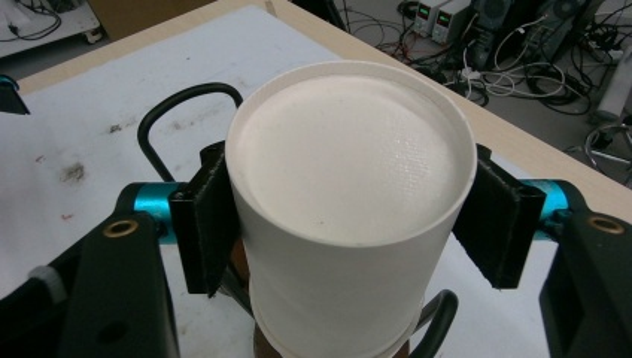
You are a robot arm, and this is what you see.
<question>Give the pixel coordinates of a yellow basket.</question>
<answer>There isn't a yellow basket in this view.</answer>
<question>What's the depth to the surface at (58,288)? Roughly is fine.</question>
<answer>The depth is 7 cm.</answer>
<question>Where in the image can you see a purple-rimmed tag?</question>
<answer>I can't answer that: there isn't a purple-rimmed tag in the photo.</answer>
